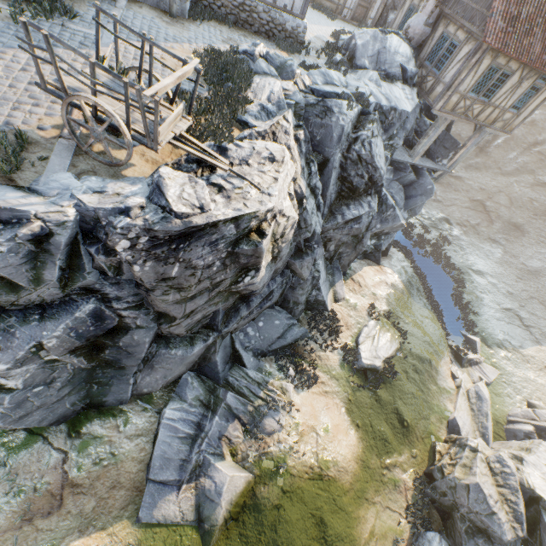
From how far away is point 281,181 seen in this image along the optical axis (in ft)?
20.7

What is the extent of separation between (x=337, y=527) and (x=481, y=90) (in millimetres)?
20463

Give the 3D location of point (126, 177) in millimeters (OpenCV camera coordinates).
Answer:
(-2772, -1818, 5172)

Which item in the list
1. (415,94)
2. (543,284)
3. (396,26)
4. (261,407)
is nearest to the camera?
(261,407)

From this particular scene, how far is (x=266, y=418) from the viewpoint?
1012 centimetres

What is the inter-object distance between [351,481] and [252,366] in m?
5.78

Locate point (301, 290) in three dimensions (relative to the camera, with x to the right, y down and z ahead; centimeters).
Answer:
(119, 73, 1138)

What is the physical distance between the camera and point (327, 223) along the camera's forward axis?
11.7 m

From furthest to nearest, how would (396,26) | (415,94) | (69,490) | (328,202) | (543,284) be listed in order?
(543,284), (396,26), (415,94), (328,202), (69,490)

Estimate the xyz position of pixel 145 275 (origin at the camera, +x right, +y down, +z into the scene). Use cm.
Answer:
(-241, 4, 516)

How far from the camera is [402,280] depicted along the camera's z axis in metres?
19.8

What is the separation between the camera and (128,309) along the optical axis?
228 inches

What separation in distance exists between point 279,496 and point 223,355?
15.9 ft

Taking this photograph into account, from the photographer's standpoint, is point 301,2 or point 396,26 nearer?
point 301,2

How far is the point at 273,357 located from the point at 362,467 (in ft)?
18.5

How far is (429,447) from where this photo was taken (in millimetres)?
13164

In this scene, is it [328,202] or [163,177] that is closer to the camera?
[163,177]

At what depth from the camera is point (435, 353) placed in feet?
54.6

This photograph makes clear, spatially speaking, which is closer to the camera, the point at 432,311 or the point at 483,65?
the point at 483,65

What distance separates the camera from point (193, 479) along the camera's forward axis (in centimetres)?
841

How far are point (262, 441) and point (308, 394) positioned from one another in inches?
112

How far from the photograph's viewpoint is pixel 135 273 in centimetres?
515

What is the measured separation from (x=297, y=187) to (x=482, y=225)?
28.3 meters
